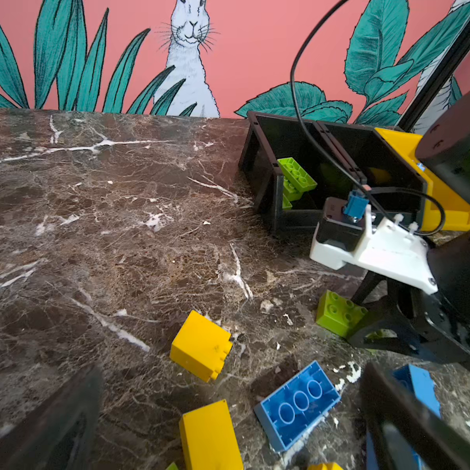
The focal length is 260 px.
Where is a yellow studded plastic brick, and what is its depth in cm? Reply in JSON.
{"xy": [200, 348], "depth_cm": 20.9}
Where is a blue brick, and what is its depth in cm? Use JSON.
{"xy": [297, 405], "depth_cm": 20.7}
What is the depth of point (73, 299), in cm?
24.2
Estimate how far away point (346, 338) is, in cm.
27.2
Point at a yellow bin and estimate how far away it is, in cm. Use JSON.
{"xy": [461, 216], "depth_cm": 41.7}
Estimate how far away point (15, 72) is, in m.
0.398
